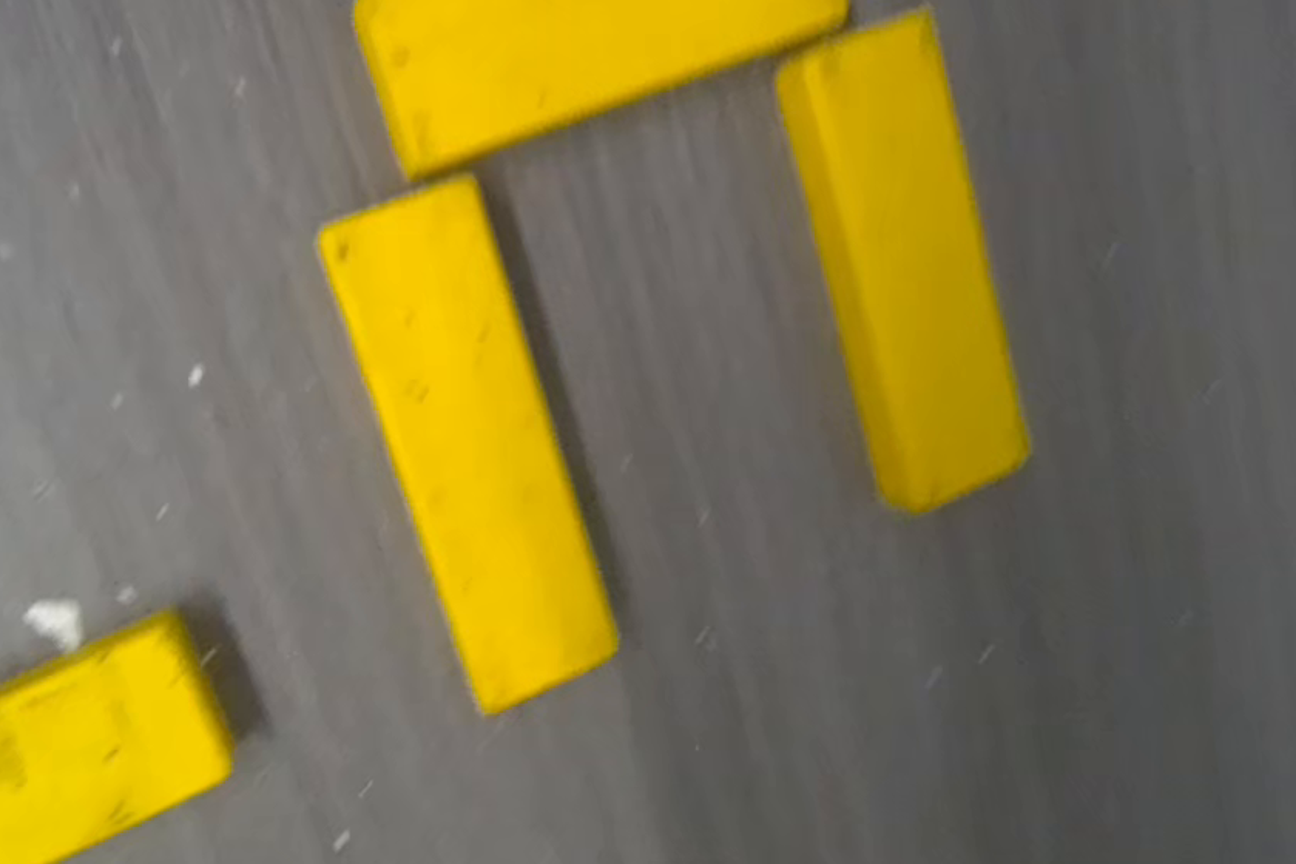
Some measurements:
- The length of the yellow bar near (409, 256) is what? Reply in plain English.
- I'd put the yellow bar near (409, 256) at 8.7 centimeters.
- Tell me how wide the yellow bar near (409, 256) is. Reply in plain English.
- About 2.9 centimeters across.
